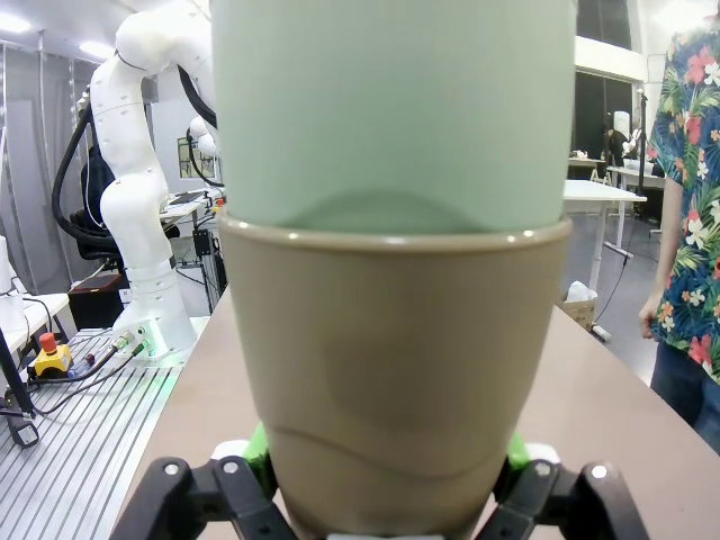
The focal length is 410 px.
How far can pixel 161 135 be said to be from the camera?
522.4 cm

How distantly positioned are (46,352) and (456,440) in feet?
3.176

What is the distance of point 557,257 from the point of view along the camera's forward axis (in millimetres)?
65

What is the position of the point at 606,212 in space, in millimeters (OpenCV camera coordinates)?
(1340, -385, 1878)

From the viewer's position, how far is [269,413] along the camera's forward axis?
0.082 metres

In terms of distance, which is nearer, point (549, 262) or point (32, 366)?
point (549, 262)

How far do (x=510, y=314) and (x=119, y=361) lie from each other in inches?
34.69

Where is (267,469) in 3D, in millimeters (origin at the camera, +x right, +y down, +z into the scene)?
(-26, 51, 100)

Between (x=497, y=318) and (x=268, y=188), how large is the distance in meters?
0.043

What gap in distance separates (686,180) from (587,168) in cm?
631.0

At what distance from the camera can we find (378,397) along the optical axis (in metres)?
0.068

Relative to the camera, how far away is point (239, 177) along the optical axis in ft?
0.216

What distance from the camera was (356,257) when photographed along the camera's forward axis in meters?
0.058

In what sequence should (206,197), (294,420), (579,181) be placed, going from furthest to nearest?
(206,197), (579,181), (294,420)

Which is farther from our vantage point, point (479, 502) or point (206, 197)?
point (206, 197)

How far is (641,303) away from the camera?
248.1 centimetres

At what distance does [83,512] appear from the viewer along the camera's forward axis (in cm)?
40.8

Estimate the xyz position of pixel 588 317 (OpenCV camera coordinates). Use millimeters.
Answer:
(1356, 208, 2116)

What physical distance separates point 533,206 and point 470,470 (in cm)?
5.8

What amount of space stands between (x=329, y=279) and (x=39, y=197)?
13.829 ft

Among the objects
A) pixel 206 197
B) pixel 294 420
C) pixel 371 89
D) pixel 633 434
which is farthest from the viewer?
pixel 206 197

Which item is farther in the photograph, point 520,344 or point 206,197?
point 206,197

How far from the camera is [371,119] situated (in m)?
0.054
